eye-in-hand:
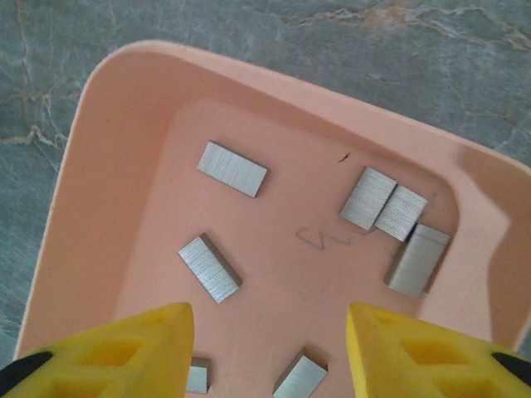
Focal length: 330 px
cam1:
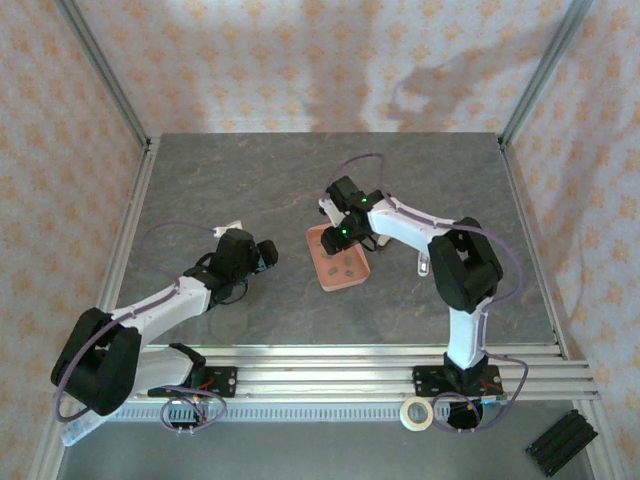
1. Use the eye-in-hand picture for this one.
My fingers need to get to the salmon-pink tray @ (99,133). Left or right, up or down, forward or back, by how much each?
Move the gripper 2.1 in left, 1.8 in up and 1.3 in forward.
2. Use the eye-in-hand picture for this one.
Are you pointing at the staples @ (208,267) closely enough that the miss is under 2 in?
yes
